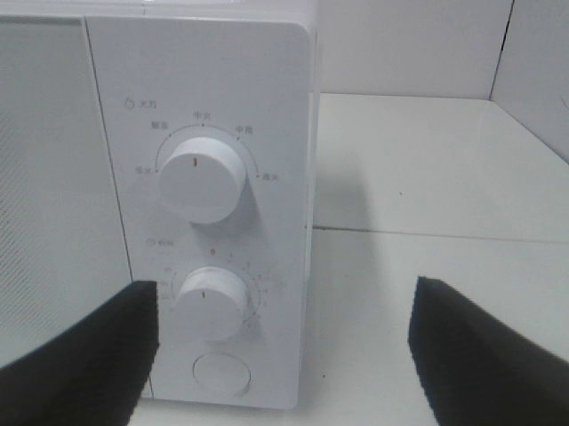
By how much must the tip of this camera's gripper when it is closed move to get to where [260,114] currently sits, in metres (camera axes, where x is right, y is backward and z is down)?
(-0.011, -0.076, -0.068)

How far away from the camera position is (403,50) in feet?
3.174

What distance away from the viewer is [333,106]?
953 millimetres

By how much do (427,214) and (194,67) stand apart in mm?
427

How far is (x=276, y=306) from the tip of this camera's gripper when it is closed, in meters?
0.129

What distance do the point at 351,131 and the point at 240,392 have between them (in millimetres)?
603

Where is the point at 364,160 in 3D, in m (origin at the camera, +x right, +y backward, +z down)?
(0.125, -0.696, -0.056)

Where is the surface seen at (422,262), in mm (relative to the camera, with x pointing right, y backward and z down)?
(144, -462, 69)

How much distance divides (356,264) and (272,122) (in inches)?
11.35

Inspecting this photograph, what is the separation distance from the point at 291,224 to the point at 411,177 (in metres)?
0.463

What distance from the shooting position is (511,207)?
1.879 feet

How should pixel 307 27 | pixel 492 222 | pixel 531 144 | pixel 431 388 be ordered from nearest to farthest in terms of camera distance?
pixel 431 388, pixel 307 27, pixel 492 222, pixel 531 144

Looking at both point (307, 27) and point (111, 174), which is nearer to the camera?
point (307, 27)

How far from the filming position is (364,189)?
60.6 centimetres

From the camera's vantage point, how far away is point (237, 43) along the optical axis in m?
0.184

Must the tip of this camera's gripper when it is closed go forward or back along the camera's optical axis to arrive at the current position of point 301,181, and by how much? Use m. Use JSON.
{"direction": "forward", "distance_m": 0.090}

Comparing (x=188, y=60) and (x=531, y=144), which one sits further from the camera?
(x=531, y=144)

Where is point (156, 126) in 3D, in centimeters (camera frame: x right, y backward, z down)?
(-5.9, -20.4, -3.2)

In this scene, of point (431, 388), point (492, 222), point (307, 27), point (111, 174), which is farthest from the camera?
point (492, 222)

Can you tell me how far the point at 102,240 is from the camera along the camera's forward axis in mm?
238

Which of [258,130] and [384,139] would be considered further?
[384,139]

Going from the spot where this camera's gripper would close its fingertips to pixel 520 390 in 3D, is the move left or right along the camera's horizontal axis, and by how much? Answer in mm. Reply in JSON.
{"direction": "right", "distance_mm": 37}

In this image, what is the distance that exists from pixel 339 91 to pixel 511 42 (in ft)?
1.189

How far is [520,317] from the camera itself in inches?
15.50

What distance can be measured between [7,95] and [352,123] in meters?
0.705

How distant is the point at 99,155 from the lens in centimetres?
21.4

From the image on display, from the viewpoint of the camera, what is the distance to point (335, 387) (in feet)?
1.059
